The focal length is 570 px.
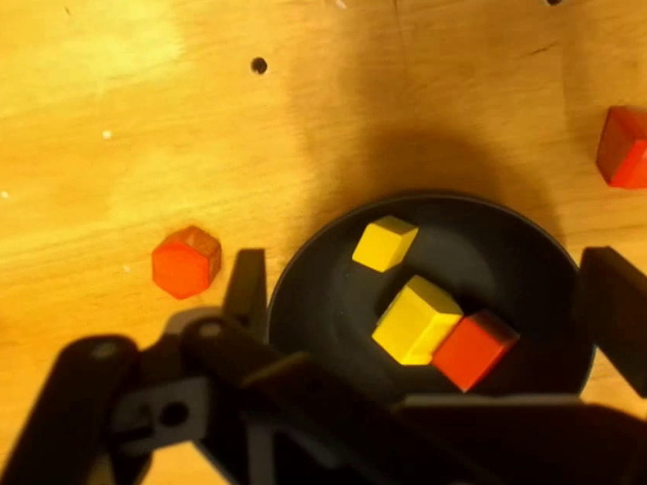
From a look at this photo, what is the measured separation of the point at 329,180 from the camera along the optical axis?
33.5 centimetres

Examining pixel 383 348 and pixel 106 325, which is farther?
pixel 106 325

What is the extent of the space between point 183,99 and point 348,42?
0.100 meters

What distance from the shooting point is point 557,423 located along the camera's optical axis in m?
0.090

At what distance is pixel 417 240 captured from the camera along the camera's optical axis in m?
0.337

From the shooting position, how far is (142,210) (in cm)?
35.3

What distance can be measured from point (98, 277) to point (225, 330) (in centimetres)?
29.0

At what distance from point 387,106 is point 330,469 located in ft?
0.860

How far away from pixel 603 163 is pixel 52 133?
31.9 centimetres

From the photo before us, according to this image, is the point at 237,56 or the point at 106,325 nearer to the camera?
the point at 237,56

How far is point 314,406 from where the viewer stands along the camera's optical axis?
3.36 inches

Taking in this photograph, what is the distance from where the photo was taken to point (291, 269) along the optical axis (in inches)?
11.42

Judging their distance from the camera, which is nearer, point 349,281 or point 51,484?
point 51,484

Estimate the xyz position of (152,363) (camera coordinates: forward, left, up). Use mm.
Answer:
(108, 33, -23)

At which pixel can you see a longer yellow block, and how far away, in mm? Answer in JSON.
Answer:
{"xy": [413, 325], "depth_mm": 318}

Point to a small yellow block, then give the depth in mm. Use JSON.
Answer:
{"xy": [384, 247], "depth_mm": 313}

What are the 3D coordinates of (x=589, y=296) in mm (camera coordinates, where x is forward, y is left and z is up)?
(153, -72, -15)

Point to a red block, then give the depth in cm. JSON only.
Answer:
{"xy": [470, 353], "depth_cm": 31.8}

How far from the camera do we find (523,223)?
10.61 inches

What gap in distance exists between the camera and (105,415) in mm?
90
